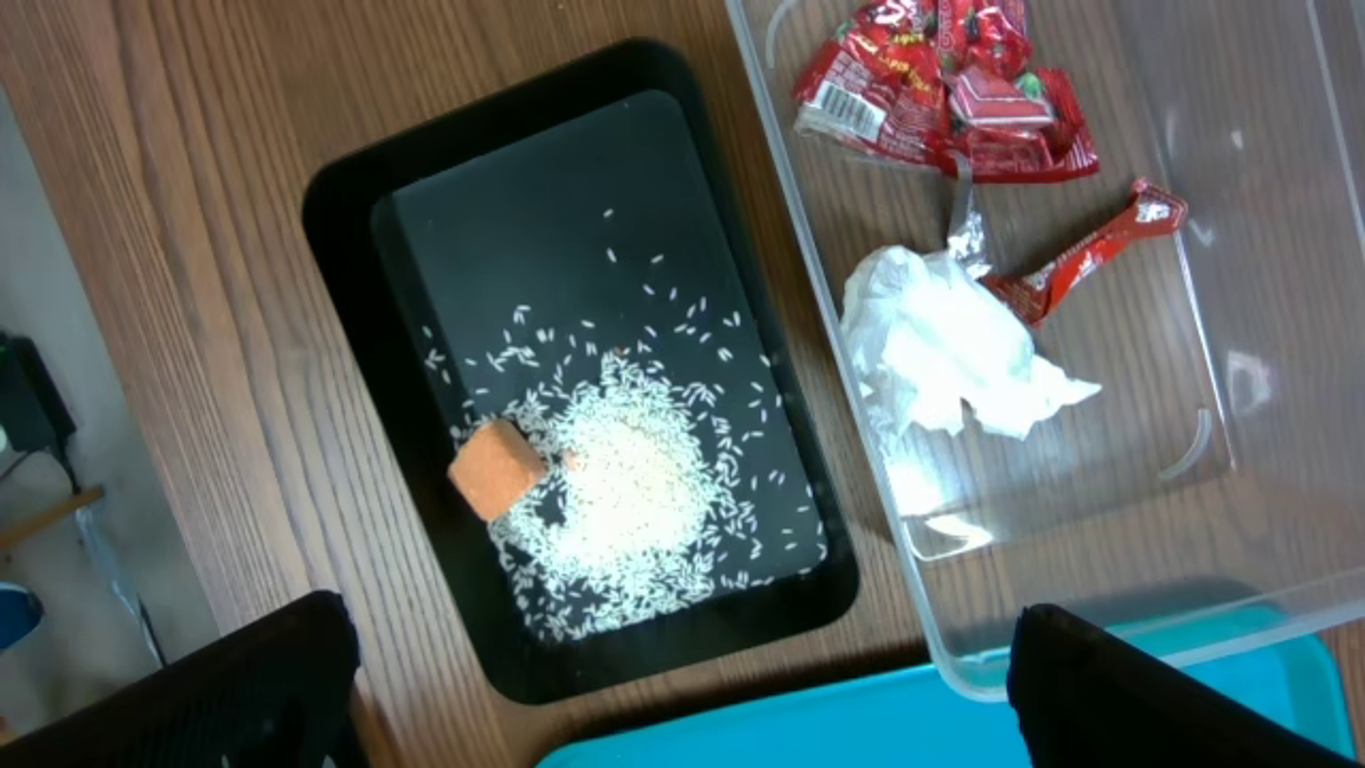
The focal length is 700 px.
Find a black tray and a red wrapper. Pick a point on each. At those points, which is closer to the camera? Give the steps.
Black tray: pixel (461, 231), depth ≈ 33.9 cm
Red wrapper: pixel (1154, 214), depth ≈ 29.7 cm
Depths: 29.7 < 33.9
Closer: red wrapper
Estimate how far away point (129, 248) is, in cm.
35.8
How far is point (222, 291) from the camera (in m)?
0.357
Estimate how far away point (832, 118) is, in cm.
30.6
